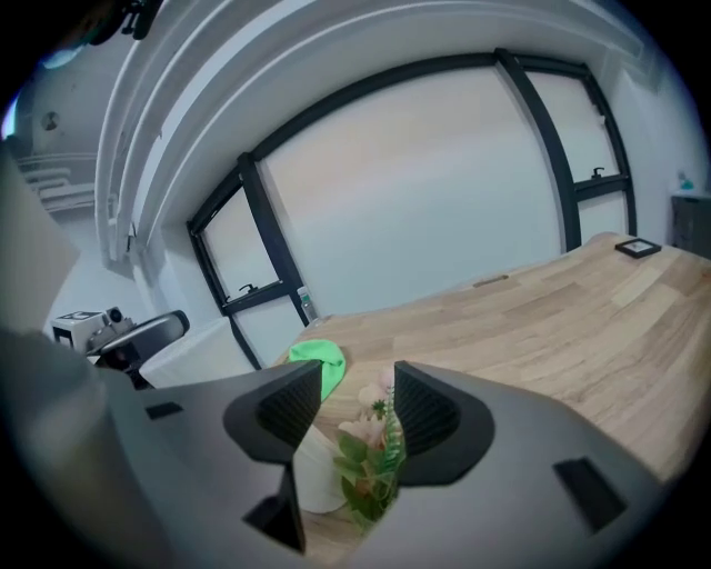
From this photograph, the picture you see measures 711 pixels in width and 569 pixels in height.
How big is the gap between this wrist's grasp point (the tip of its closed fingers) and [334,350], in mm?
325

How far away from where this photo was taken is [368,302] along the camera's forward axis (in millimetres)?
1026

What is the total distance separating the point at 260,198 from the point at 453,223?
3.661 ft

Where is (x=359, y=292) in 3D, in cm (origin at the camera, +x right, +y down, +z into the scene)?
(1.7, 7.5, 102.1)

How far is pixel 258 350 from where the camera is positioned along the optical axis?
1415 mm

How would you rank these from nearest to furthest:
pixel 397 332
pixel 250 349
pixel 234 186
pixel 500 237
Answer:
pixel 397 332, pixel 500 237, pixel 234 186, pixel 250 349

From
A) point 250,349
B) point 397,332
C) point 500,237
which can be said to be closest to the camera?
point 397,332

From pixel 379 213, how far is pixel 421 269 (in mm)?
378

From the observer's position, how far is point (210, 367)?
50.91 inches

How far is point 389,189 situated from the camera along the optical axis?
801 millimetres

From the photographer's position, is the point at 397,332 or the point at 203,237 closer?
the point at 397,332

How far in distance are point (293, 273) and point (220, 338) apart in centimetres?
102.9

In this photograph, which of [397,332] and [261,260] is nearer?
[397,332]

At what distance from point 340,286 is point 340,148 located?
803 mm

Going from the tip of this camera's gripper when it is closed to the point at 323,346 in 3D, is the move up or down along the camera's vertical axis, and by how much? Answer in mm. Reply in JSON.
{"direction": "down", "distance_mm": 120}

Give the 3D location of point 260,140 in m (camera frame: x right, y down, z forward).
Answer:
(-0.592, -0.863, 0.774)

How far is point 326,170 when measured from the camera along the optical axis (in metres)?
0.841

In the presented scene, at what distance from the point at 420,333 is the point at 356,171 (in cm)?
84.3

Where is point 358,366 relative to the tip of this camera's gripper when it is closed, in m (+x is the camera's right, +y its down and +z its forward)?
(0.011, 0.147, 0.260)

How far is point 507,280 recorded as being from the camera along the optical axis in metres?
0.427

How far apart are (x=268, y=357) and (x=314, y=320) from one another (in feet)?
3.707

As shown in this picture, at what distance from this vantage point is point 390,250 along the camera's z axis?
2.949 ft

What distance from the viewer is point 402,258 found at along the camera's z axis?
0.896 m

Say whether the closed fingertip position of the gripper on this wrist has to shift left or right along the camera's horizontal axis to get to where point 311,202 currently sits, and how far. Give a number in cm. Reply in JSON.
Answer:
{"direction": "left", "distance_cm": 25.7}

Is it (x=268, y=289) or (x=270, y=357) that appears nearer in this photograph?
(x=268, y=289)

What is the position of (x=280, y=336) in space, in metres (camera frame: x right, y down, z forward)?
(-0.612, 0.449, 1.251)

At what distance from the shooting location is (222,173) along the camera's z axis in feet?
2.870
